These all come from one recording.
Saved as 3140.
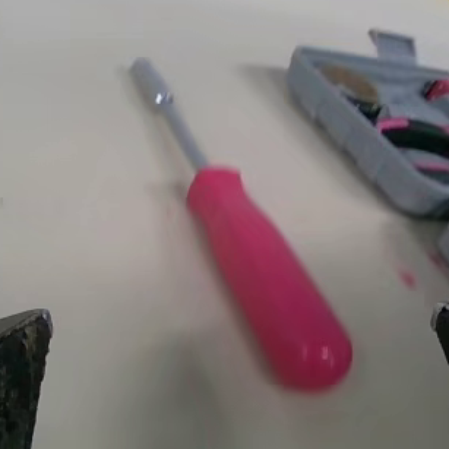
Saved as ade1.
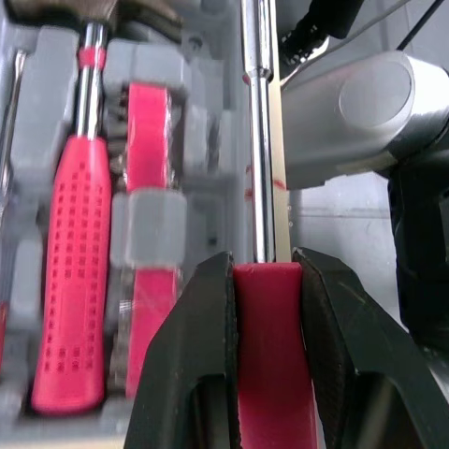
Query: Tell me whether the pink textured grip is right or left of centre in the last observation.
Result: left
